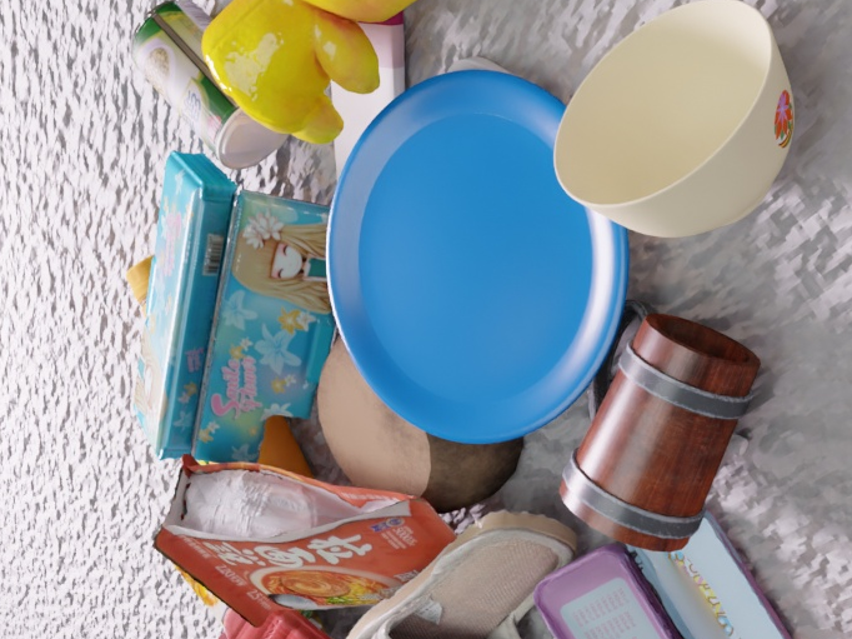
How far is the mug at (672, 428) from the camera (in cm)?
65.1
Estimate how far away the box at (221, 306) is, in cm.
87.5
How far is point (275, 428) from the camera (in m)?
0.955
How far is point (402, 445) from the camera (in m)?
0.783
